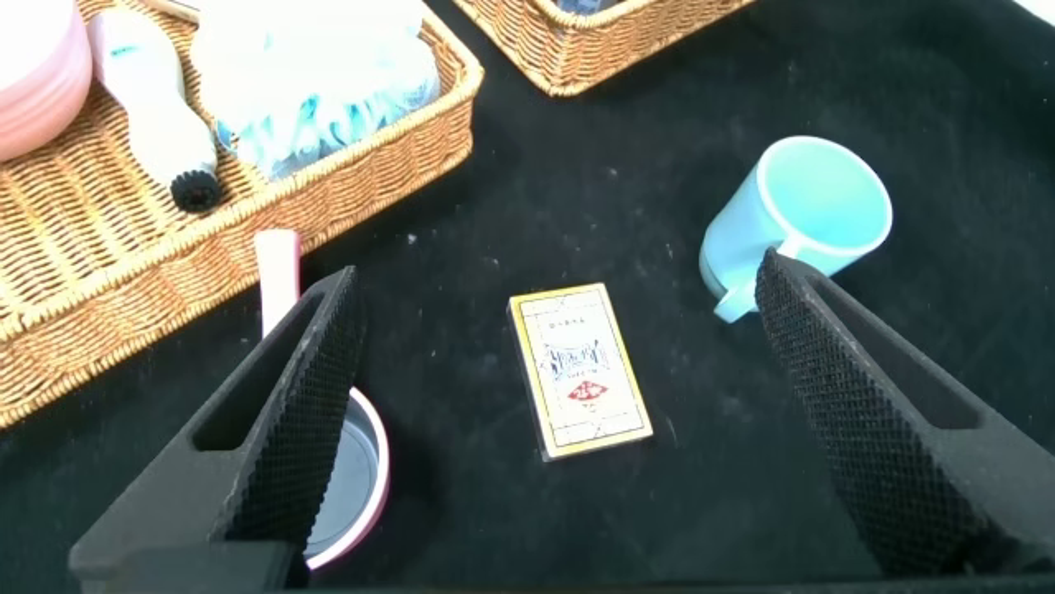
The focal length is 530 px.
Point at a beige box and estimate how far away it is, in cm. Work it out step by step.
Position in the image: (577, 368)
Edges: (562, 290), (599, 449)
Size in the image = √((599 - 562)² + (449 - 290)²) = 163 px
True size ≈ 9.7 cm
Distance from the camera = focal length × true size / size in the image = 530 × 9.7 / 163 = 31.5 cm
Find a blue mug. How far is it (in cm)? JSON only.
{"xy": [808, 207], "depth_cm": 33.4}
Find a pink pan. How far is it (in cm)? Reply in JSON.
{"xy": [350, 495], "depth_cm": 27.9}
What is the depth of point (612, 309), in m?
0.349
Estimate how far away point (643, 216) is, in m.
0.389
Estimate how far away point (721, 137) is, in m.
0.435
